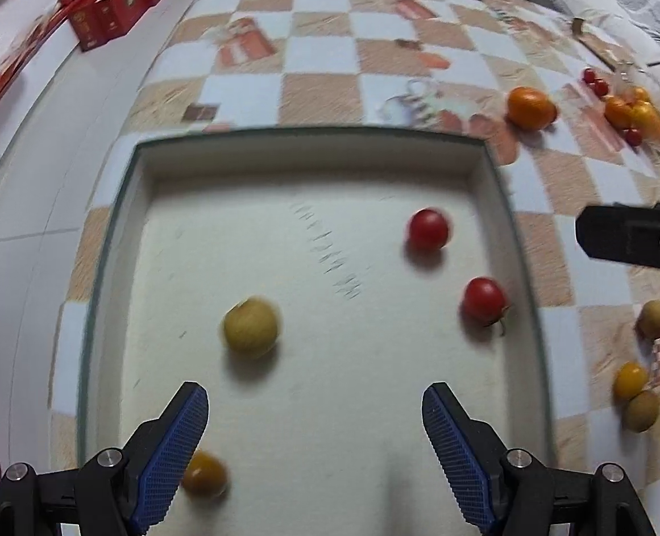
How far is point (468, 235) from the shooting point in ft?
0.63

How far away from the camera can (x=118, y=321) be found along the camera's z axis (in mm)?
156

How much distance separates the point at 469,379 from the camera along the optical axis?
159 millimetres

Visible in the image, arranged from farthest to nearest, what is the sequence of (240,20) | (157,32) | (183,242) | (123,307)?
(157,32) > (240,20) > (183,242) > (123,307)

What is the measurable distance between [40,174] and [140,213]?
4.071 feet

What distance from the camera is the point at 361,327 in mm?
167

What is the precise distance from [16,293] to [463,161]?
1.18 metres

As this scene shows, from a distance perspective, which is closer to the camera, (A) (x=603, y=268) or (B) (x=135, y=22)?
(A) (x=603, y=268)

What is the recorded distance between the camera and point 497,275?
17.9 cm

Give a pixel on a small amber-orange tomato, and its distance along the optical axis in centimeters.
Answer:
[206,473], 12.1 centimeters

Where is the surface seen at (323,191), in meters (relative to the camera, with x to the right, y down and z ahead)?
(-0.004, -0.044, 0.199)

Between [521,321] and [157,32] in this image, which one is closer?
[521,321]

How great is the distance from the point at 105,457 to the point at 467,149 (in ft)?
0.72

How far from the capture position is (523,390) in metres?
0.14

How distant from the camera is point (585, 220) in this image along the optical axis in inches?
3.68

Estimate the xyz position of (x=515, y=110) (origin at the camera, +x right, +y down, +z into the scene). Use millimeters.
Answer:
(143, -123, 224)

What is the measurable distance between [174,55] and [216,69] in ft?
0.20

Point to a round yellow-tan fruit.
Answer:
(250, 325)

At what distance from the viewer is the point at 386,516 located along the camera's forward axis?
0.13m
